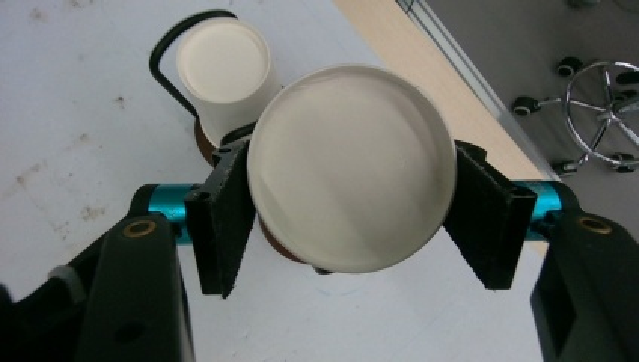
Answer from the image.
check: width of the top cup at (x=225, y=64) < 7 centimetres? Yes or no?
yes

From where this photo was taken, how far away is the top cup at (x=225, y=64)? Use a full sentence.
Seen from the camera, the top cup at (x=225, y=64) lies at a depth of 191 millimetres.

